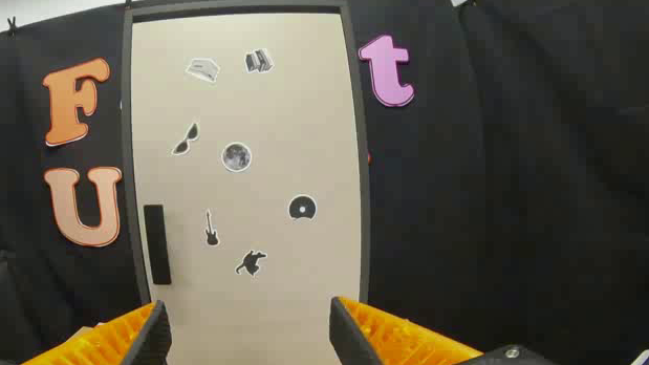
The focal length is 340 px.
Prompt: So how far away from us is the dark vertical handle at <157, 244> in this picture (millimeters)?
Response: about 428 mm

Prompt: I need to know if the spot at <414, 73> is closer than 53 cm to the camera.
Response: nope

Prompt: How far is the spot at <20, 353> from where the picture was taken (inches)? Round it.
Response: about 27 in

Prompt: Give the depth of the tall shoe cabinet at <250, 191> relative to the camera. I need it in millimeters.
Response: about 474 mm

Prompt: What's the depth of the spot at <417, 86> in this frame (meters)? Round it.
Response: about 1.09 m

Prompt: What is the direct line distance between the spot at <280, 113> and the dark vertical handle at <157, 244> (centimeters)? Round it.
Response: about 28 cm

